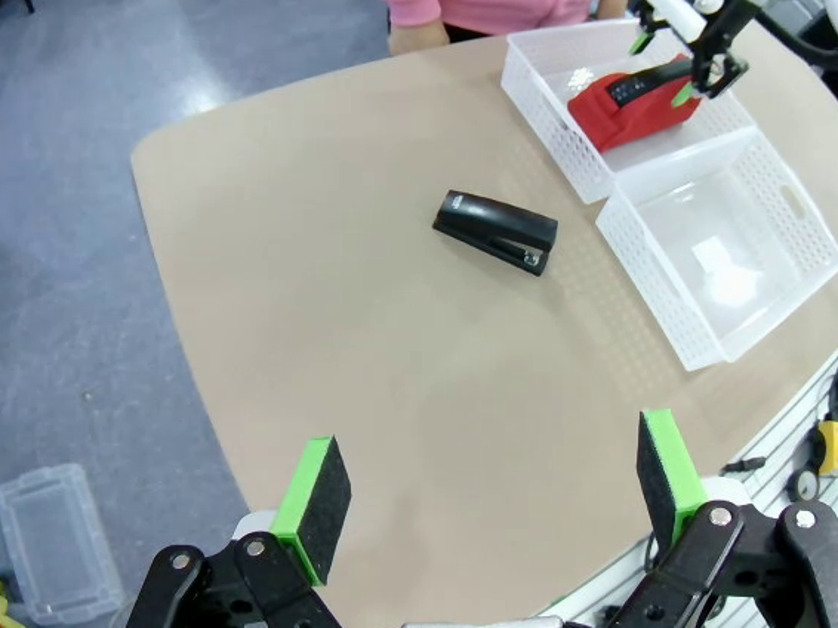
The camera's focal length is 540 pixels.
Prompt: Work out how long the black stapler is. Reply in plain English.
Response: A ruler laid along the black stapler would read about 11.2 centimeters.

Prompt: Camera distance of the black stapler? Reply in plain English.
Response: The distance from the camera to the black stapler is 49.6 centimeters.

